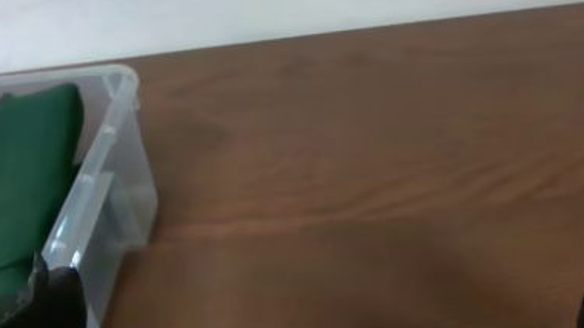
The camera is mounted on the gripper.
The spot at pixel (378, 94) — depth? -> From the viewpoint of this photo, the spot at pixel (378, 94) is 57.6cm away.
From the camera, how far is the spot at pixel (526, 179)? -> The depth of the spot at pixel (526, 179) is 44.7cm.
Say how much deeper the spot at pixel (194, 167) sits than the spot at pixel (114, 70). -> Taking the spot at pixel (114, 70) as the reference, the spot at pixel (194, 167) is farther away by 10.6cm.
